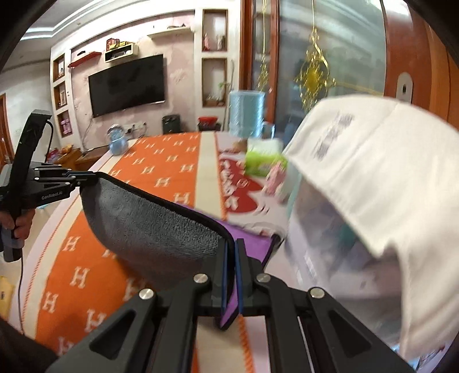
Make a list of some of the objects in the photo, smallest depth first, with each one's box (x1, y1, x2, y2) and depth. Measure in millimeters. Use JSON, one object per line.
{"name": "gold hanging ornament", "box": [294, 0, 383, 112], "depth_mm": 428}
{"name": "pink figurine", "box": [263, 161, 286, 197], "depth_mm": 436}
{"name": "green tissue pack", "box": [245, 139, 287, 177], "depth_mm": 538}
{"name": "gold hanging ornament", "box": [257, 0, 269, 91], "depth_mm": 994}
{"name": "black flat-screen television", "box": [89, 54, 165, 117], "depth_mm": 1580}
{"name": "black speaker", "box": [162, 114, 182, 134], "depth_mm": 1795}

